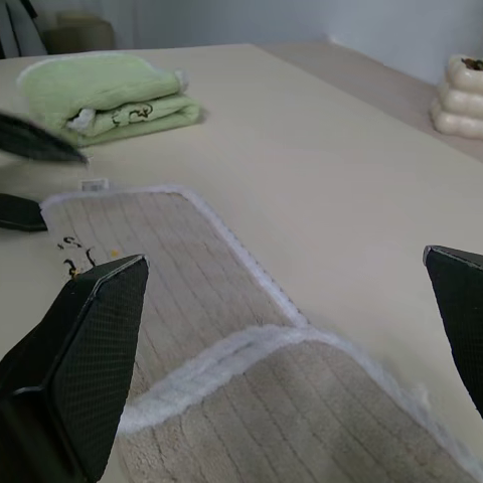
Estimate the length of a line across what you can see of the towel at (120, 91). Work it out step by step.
Physical size: about 15.7 cm
Opposite edges: (30, 109), (184, 79)
Size in pixels = sqrt((184 - 30)^2 + (109 - 79)^2) = 157 px
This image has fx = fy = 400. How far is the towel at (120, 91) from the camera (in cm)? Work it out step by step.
Distance from the camera = focal length * physical size / size in pixels = 400 * 15.7 / 157 = 40.0 cm
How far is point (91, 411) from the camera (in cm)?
6.6
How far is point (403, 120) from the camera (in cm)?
53.6
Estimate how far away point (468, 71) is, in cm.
47.6
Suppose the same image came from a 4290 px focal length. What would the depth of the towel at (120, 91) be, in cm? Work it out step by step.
Distance from the camera = focal length * physical size / size in pixels = 4290 * 15.7 / 157 = 429.0 cm
